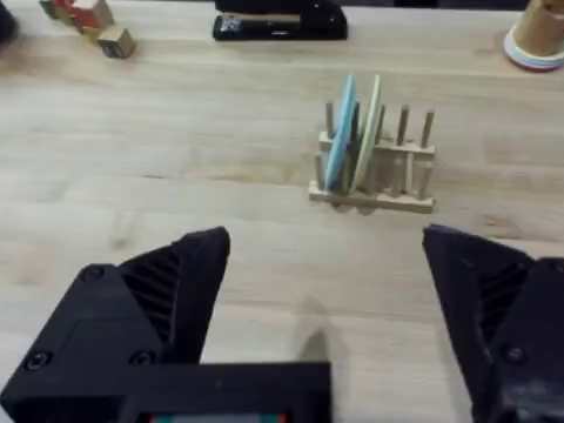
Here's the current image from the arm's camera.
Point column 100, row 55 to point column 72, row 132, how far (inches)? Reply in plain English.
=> Roughly 5.4 inches in a straight line.
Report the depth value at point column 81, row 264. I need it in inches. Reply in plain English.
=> It's roughly 17.8 inches from the lens.
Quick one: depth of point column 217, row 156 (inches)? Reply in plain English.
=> 19.6 inches.
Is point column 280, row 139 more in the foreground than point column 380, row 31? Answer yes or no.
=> yes
